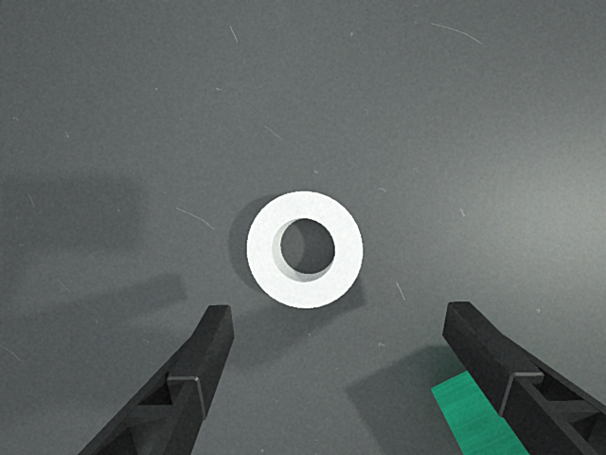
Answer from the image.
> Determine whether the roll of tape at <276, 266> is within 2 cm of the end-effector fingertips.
no
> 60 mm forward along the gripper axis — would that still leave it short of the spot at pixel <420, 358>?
no
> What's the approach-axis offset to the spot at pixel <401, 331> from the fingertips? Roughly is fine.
3 cm
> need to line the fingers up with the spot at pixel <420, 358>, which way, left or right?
right
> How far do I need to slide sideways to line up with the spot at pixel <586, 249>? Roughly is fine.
12 cm to the right
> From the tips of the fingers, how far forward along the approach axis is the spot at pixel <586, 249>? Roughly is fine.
3 cm
